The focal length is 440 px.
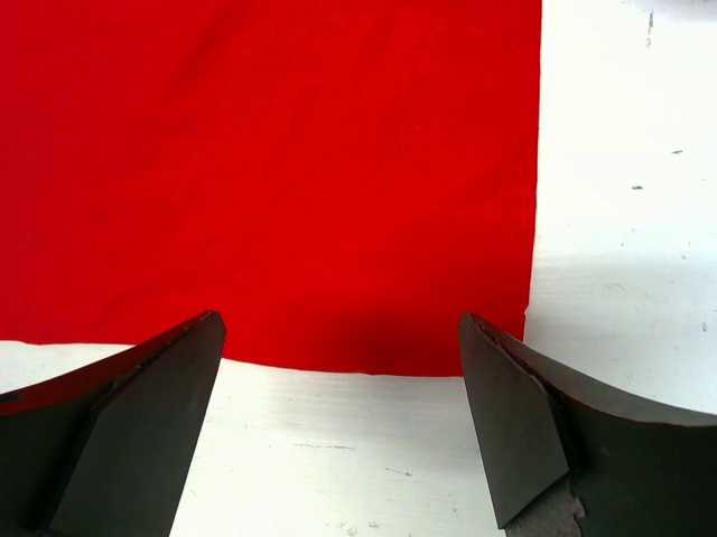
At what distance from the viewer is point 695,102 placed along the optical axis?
19.3 cm

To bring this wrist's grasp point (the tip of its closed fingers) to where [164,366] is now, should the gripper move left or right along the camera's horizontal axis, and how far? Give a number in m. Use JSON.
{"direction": "left", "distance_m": 0.040}

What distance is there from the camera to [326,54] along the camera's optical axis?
22.7 centimetres

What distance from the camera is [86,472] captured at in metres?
0.076

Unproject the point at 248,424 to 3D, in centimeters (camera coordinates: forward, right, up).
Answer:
(27.3, -6.9, -9.3)

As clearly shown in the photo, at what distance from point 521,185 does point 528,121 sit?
0.100ft

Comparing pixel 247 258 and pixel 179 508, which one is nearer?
pixel 247 258

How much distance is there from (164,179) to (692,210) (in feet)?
0.904

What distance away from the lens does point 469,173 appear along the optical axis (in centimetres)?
22.0

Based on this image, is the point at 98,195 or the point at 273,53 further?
the point at 98,195

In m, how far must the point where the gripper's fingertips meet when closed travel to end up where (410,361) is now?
0.104

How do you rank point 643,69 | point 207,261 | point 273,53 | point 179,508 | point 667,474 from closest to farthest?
point 667,474 < point 643,69 < point 273,53 < point 207,261 < point 179,508

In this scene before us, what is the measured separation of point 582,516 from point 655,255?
0.176 meters

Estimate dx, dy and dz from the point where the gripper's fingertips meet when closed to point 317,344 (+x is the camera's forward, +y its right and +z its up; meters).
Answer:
(0.105, -0.018, -0.023)

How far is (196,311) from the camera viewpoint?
26.8cm

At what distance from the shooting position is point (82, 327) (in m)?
0.290

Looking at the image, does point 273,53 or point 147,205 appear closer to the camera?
point 273,53

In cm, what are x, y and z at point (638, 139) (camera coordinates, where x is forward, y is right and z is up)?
(20.1, 12.9, 6.3)

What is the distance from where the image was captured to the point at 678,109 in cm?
19.5

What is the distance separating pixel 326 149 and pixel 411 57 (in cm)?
6.3

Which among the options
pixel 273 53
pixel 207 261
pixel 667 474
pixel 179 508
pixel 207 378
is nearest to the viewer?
pixel 667 474

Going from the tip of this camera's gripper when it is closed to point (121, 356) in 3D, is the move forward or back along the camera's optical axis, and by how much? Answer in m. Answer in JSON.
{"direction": "back", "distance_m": 0.049}

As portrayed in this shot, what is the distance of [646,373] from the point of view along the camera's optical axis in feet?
0.705

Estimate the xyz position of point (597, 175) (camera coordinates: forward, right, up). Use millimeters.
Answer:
(207, 114, 48)

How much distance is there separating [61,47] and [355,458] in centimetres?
30.3

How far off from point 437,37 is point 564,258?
0.413 feet

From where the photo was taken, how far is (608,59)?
0.651ft
